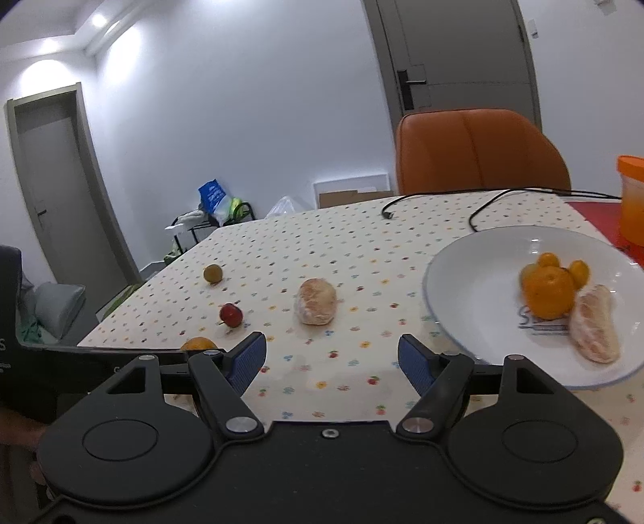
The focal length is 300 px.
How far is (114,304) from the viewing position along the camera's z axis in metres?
2.188

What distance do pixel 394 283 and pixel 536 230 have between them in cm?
16.4

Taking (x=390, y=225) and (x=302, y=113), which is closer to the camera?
(x=390, y=225)

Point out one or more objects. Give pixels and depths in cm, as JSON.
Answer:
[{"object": "white plate", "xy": [463, 290], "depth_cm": 23.9}]

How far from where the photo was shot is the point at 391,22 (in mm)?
1216

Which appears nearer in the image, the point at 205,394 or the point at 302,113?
the point at 205,394

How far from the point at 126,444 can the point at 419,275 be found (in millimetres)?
293

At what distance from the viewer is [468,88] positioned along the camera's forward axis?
130.1cm

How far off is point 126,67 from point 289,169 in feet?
5.811

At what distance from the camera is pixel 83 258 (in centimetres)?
197.8

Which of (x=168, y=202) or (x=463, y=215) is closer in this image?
(x=463, y=215)

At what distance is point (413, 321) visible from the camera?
24.3 cm

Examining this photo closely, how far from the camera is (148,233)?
2383 millimetres

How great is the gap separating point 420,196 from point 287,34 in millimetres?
1559

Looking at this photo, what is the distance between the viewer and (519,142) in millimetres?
591

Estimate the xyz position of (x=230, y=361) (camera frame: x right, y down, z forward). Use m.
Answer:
(-0.035, 0.033, 0.099)

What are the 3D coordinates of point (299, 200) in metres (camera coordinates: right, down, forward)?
(-0.201, -0.425, 1.887)

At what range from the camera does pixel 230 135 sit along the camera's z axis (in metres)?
1.781
